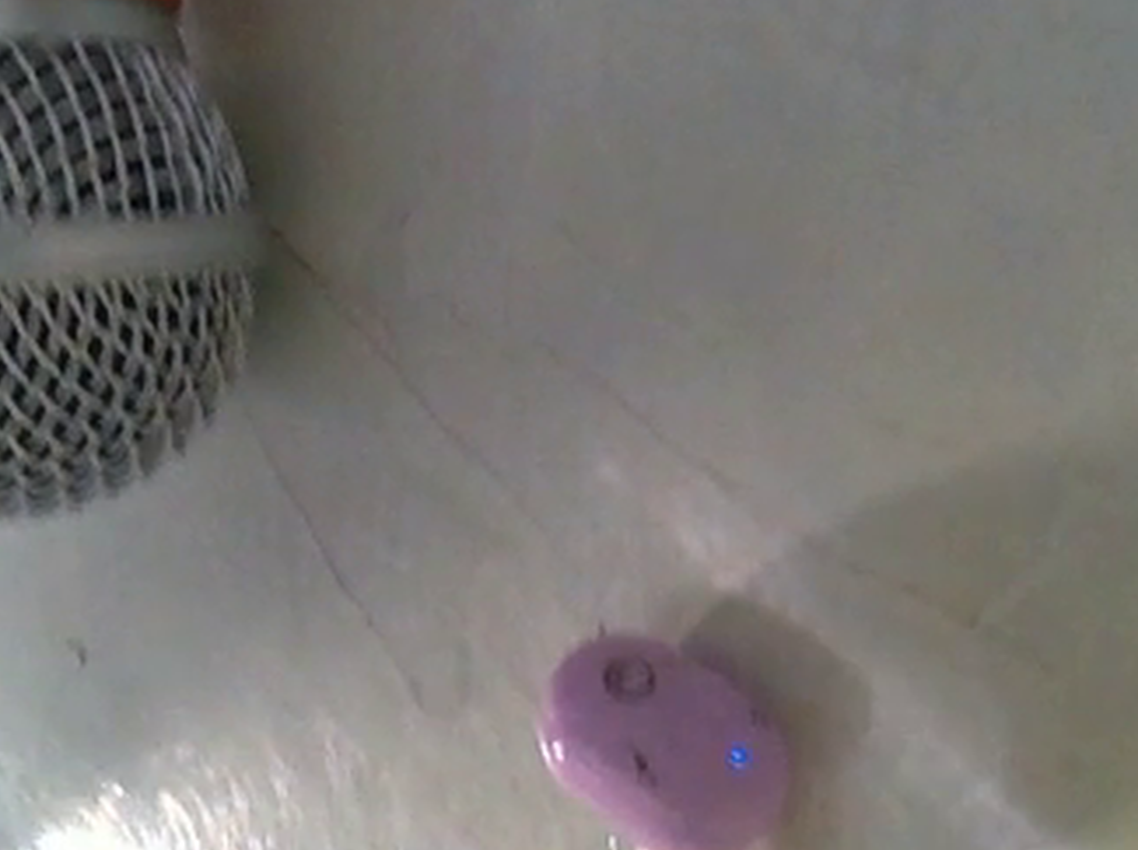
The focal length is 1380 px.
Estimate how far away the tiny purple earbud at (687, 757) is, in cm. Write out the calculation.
Actual size ≈ 1.5 cm
Opposite edges: (603, 816), (756, 711)
Apparent size = √((756 - 603)² + (816 - 711)²) = 186 px
Depth = focal length · actual size / apparent size = 1380 · 1.5 / 186 = 11.1 cm
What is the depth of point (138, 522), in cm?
17.1
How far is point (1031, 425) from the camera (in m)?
0.097
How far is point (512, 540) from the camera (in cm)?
13.1
